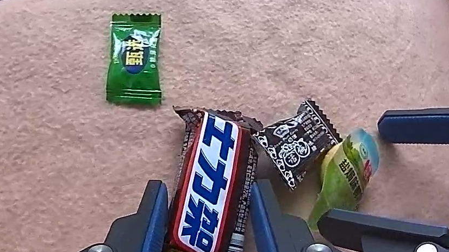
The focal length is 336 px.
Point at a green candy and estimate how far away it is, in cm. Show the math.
Position in the image: (134, 61)
Edges: (109, 59), (158, 59)
Apparent size = 158 - 109 = 49 px
Actual size ≈ 2.2 cm
Distance = focal length * actual size / apparent size = 336 * 2.2 / 49 = 15.1 cm
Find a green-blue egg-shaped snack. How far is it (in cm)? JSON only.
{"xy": [349, 172], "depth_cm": 13.0}
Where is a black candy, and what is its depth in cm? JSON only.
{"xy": [294, 147], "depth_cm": 13.6}
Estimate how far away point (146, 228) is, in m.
0.090
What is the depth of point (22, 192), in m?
0.121
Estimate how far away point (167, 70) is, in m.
0.157
